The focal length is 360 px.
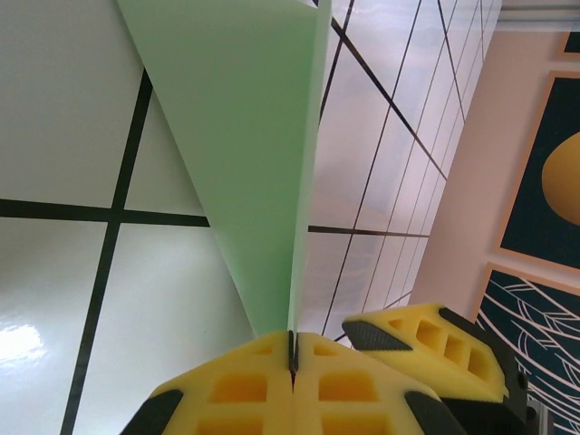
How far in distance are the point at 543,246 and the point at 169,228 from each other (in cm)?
68.1

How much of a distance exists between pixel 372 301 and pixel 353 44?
28.3 centimetres

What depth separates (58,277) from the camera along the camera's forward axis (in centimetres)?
9.2

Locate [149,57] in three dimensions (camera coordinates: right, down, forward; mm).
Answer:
(-37, -43, 94)

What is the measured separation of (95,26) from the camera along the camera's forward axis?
0.270 ft

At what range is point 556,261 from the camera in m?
0.597

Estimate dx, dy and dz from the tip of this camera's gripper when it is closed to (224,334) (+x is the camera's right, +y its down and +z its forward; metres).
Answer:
(-0.031, 0.019, 0.070)

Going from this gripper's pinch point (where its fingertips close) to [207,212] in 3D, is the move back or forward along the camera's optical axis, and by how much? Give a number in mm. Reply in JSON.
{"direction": "forward", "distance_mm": 38}

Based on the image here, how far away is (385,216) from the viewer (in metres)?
0.342

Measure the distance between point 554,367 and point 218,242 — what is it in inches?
27.40

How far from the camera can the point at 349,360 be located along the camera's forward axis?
0.075m

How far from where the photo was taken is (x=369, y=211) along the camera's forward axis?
0.965 feet

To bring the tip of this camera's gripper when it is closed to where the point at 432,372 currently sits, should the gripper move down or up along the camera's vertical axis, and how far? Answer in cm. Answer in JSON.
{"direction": "down", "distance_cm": 2.7}

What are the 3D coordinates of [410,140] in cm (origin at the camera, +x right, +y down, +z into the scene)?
(11.6, -7.6, 34.1)

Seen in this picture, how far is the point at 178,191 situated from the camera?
0.385 ft

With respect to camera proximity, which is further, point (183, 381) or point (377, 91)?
point (377, 91)

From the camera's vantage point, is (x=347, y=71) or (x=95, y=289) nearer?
(x=95, y=289)

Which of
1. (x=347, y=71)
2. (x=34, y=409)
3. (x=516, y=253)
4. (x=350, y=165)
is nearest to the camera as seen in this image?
(x=34, y=409)

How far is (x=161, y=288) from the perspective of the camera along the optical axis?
4.86 inches

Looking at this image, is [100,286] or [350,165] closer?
[100,286]

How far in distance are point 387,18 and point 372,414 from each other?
8.99 inches

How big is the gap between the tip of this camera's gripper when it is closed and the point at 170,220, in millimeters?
58

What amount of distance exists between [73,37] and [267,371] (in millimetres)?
84

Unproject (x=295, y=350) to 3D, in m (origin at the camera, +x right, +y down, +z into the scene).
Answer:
(0.002, 0.029, 0.080)

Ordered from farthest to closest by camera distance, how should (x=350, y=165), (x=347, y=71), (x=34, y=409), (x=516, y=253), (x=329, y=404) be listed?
1. (x=516, y=253)
2. (x=350, y=165)
3. (x=347, y=71)
4. (x=34, y=409)
5. (x=329, y=404)

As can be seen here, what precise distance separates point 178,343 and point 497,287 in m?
0.647

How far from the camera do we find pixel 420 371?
144mm
